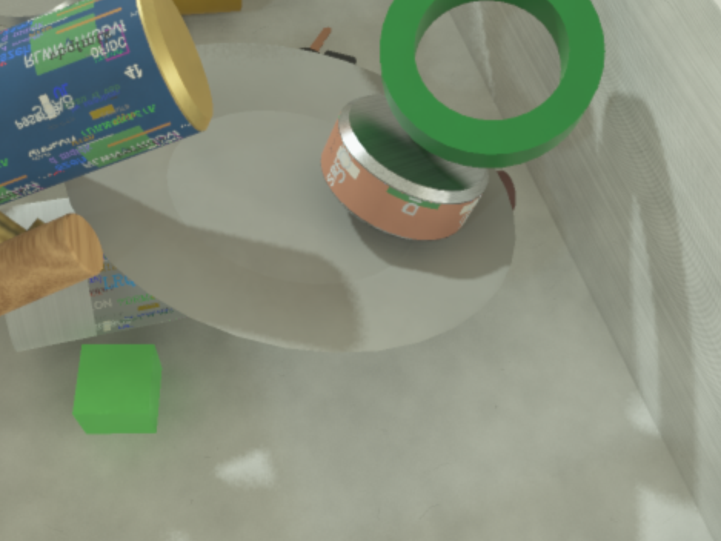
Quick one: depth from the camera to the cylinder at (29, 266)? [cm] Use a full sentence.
From the viewpoint of this photo, the cylinder at (29, 266) is 32.5 cm away.
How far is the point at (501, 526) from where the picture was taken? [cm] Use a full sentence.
The depth of the point at (501, 526) is 45.5 cm.
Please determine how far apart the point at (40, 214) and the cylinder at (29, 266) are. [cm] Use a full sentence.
The actual distance between the point at (40, 214) and the cylinder at (29, 266) is close to 9.3 cm.
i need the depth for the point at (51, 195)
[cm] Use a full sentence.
The z-distance from the camera to the point at (51, 195) is 51.6 cm.
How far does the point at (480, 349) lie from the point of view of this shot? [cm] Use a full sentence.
From the lens, the point at (480, 349) is about 50.0 cm away.
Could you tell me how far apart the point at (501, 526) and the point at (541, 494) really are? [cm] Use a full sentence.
Between the point at (501, 526) and the point at (541, 494), the distance is 3.0 cm.
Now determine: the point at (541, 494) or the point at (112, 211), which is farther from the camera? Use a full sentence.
Between the point at (541, 494) and the point at (112, 211), the one lying at greater depth is the point at (541, 494).
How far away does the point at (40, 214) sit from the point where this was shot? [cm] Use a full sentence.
The point at (40, 214) lies at roughly 41.0 cm from the camera.
